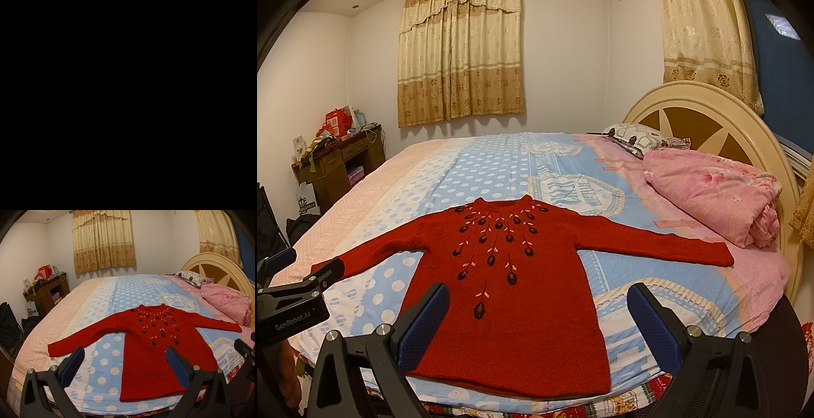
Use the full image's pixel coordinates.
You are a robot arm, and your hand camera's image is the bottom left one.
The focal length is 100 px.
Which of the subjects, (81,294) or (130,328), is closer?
(130,328)

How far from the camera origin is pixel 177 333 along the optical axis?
387 millimetres

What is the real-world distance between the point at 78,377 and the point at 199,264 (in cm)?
190.7

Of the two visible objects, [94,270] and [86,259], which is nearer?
[86,259]

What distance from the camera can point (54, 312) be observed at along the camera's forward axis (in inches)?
25.35

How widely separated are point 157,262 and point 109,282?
165.5cm

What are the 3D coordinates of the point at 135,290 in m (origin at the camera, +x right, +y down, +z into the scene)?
(0.099, -0.264, 0.869)

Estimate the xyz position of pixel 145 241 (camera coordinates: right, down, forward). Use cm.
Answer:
(48.1, -182.8, 173.4)

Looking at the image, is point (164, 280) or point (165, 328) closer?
point (165, 328)

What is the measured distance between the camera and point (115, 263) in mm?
2033

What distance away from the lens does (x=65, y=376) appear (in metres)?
0.062

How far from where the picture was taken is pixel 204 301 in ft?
2.100

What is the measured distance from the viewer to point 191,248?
107.0 cm

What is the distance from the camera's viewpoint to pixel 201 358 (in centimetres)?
25.7

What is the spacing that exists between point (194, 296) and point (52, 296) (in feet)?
8.194

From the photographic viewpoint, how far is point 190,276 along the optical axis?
102.5 centimetres

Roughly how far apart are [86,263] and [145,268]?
4.871 feet
